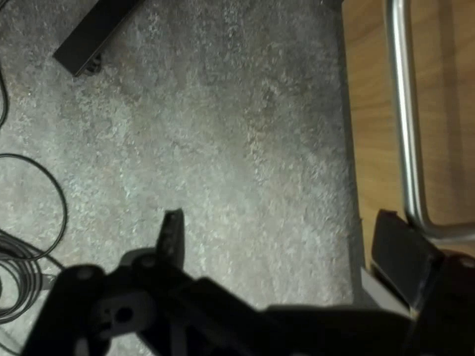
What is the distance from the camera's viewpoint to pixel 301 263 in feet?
3.103

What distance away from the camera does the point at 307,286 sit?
3.128 ft

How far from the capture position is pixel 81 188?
0.894 m

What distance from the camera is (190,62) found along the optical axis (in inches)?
34.34

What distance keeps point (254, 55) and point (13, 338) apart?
97.6 cm

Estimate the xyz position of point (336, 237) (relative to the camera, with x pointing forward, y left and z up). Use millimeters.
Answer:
(945, -250, -150)

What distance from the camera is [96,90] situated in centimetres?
86.7

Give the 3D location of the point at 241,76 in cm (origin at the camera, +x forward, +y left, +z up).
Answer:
(88.4, -0.9, 24.5)

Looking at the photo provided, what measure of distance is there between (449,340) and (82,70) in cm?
88.4

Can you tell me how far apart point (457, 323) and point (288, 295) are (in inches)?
35.85

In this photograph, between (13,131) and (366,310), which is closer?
(366,310)

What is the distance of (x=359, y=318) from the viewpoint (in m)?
0.096

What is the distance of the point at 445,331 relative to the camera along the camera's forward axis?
0.270 ft

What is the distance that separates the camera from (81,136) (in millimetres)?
879

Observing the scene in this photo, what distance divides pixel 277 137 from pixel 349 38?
26.7 cm

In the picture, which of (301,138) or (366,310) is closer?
(366,310)

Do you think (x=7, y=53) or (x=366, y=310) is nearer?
(x=366, y=310)
